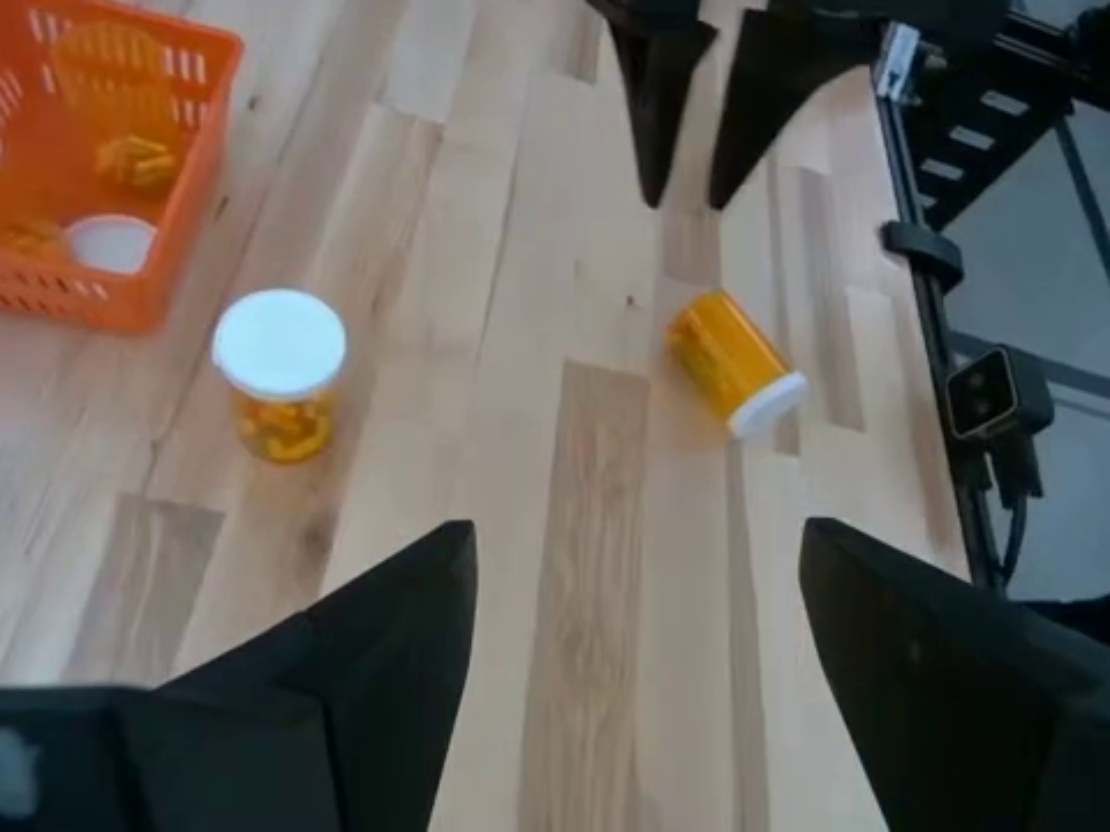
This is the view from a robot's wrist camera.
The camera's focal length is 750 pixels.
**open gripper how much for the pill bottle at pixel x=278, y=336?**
0.038m, roughly.

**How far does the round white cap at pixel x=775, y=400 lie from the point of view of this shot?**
0.376m, roughly.

